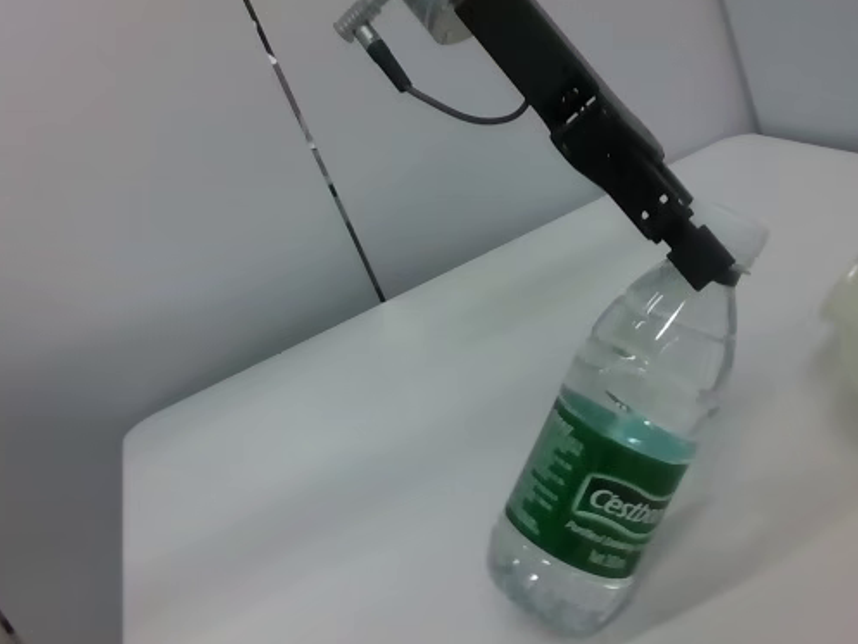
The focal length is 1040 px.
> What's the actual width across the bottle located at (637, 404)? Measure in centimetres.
5.8 centimetres.
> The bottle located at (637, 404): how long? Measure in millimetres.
151 millimetres.
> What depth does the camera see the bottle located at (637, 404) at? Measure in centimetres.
41.0 centimetres.
